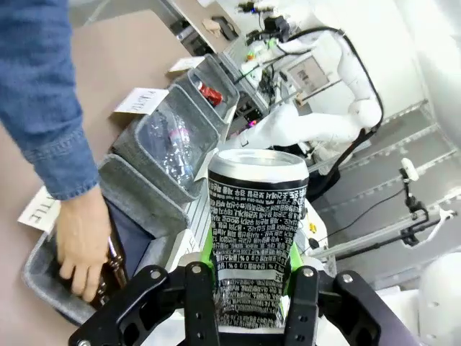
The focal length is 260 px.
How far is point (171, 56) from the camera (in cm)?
100.1
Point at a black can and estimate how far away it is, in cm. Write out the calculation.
Position in the image: (256, 215)
Edges: (212, 238), (294, 238)
Size in the image = 294 - 212 = 82 px
Actual size ≈ 3.7 cm
Depth = focal length * actual size / size in the image = 260 * 3.7 / 82 = 11.7 cm
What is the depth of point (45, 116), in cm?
23.9
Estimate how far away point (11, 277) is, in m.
0.311
